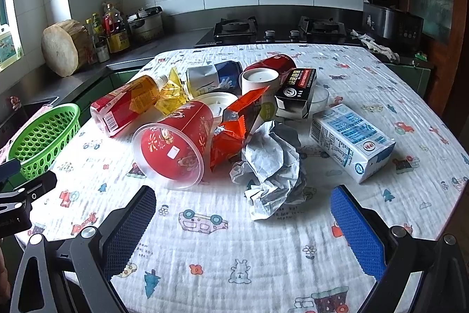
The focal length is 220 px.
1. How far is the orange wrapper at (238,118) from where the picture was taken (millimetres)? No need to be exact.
About 213 mm
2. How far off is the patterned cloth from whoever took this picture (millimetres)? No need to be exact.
About 157 mm
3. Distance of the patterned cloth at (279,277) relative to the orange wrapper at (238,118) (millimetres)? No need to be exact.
About 159 mm
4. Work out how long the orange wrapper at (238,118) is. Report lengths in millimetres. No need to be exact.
About 100 mm
